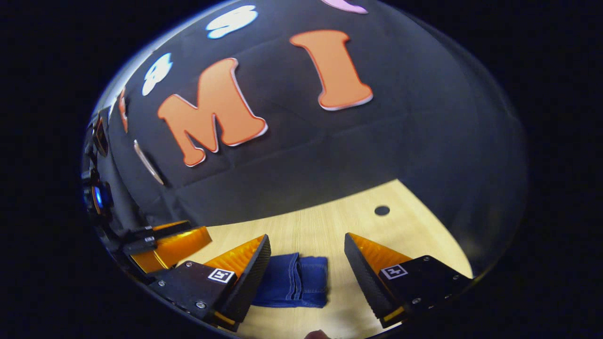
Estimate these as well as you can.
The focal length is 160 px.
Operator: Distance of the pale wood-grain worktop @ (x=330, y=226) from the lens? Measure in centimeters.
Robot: Roughly 46.6 centimeters from the viewpoint.
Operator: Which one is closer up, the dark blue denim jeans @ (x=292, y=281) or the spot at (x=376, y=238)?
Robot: The dark blue denim jeans @ (x=292, y=281) is closer.
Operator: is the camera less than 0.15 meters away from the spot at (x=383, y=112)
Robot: nope
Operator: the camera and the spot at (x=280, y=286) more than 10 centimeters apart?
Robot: yep
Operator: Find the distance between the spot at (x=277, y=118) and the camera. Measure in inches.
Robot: It's about 14.8 inches away.
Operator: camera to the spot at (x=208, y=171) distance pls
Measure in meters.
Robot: Close to 0.466 meters.
